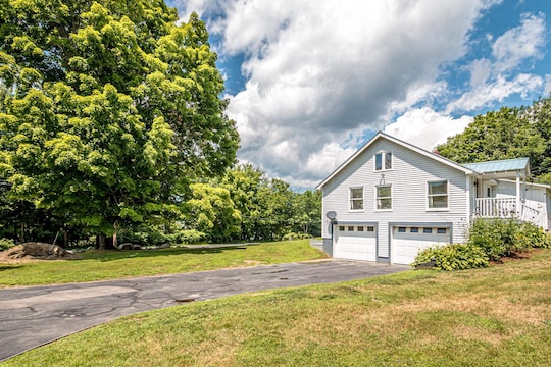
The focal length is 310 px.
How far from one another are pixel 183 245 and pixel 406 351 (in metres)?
29.7

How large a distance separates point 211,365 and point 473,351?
148 inches

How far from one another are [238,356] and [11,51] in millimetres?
23842

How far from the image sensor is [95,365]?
433 cm

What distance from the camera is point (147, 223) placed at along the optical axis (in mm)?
23081

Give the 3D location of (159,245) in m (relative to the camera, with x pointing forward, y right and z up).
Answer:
(29.13, -10.93, -5.84)

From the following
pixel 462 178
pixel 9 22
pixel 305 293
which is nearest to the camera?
pixel 305 293

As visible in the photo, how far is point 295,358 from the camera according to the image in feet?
14.5

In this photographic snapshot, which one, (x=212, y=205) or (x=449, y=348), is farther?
(x=212, y=205)

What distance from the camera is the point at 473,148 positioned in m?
45.0

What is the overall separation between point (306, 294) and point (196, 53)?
20641 mm

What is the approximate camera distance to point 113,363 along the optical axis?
438 centimetres

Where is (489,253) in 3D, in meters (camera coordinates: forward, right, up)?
(12.27, 8.45, -2.78)

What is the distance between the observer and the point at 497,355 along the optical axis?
429cm

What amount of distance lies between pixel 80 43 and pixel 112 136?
600cm

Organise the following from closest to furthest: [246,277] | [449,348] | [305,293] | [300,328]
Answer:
[449,348] → [300,328] → [305,293] → [246,277]

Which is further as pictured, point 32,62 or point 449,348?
point 32,62

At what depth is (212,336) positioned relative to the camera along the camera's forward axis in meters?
5.27

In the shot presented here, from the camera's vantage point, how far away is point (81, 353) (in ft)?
15.6

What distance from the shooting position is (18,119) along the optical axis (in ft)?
56.9

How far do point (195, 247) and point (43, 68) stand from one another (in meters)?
16.6

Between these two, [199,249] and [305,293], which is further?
[199,249]

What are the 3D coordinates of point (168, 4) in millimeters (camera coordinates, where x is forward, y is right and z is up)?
(25342, -8584, 14362)
